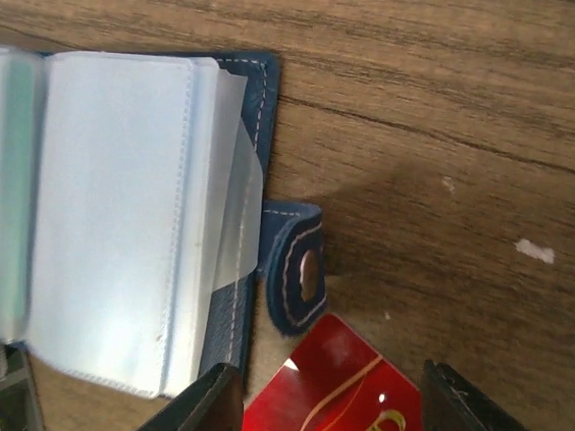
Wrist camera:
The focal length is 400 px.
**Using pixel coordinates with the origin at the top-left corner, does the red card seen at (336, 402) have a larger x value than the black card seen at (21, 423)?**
Yes

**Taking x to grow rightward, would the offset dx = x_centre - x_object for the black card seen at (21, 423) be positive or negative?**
Positive

